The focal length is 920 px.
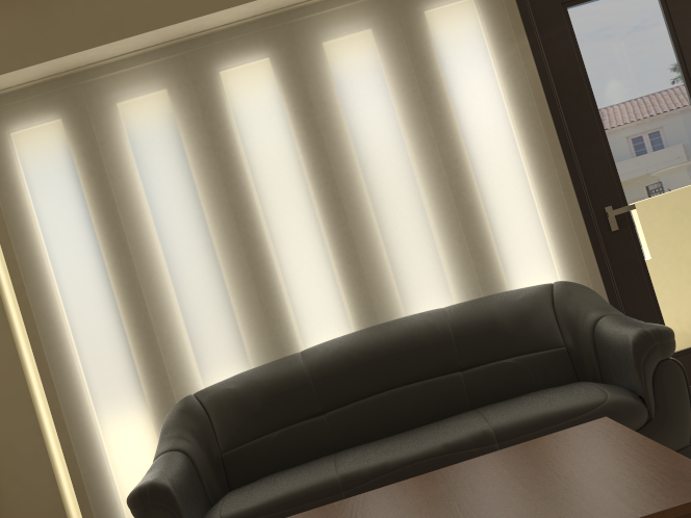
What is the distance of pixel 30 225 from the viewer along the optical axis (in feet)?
15.4

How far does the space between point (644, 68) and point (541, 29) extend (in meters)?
0.59

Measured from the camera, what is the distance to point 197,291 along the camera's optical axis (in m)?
4.71

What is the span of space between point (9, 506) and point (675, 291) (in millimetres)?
3597

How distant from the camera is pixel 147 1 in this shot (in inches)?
175

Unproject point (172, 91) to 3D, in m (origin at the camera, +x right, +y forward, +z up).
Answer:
(-0.88, 4.73, 0.86)

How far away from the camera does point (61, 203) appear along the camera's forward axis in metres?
4.71

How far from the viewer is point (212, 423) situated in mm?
4341

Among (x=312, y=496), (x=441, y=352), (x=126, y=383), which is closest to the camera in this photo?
(x=312, y=496)

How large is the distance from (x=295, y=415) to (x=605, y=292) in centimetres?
173

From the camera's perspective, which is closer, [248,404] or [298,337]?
[248,404]

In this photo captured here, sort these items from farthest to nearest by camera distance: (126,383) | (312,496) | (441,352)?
(126,383) > (441,352) > (312,496)

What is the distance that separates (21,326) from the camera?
192 inches

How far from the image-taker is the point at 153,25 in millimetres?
4452

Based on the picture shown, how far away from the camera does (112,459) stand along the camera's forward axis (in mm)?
4689

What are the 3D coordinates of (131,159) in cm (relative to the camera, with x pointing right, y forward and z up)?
(-109, 472, 51)

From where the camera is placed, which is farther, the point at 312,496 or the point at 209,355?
the point at 209,355

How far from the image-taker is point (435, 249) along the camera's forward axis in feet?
15.5

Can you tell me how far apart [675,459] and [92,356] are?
3.12 m

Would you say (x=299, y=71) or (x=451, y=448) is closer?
(x=451, y=448)

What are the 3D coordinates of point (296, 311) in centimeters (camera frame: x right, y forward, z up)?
(-25, 472, -27)

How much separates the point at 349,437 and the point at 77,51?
7.36 feet

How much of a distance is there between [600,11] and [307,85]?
1.60 metres
